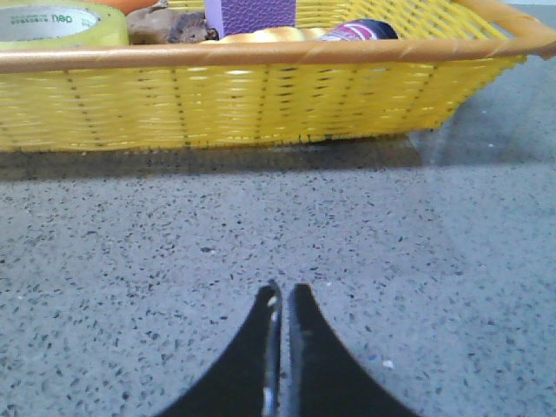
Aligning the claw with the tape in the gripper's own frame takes 16.7 cm to the left and 8.0 cm up.
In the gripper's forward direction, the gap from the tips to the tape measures 21.9 cm.
